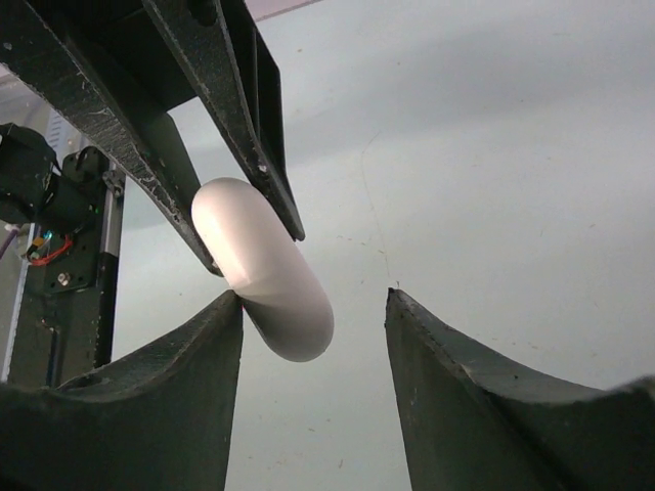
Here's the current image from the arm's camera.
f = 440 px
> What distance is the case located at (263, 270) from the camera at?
Roughly 0.133 metres.
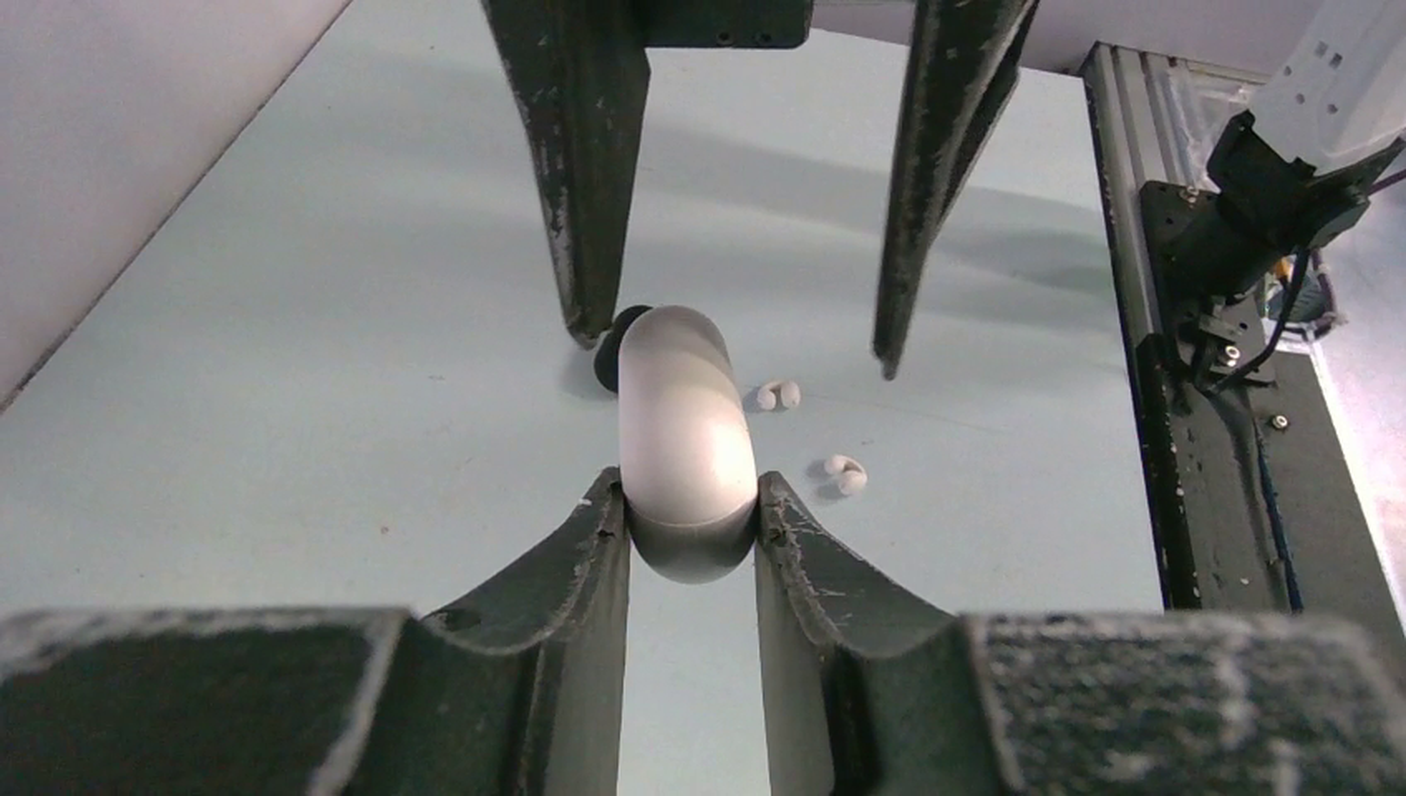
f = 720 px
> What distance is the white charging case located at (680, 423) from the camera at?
Roughly 0.126 metres.
